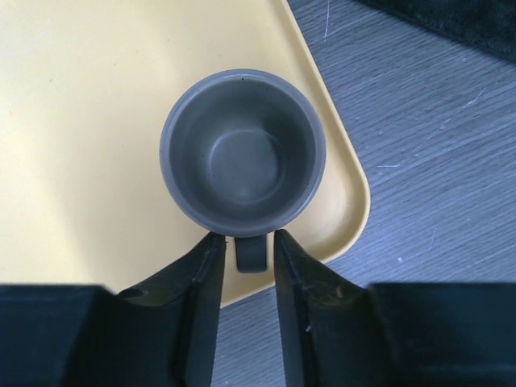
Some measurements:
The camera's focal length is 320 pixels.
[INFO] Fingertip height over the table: 3.0 cm
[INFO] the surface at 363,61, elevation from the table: 0.0 cm
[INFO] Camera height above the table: 18.0 cm
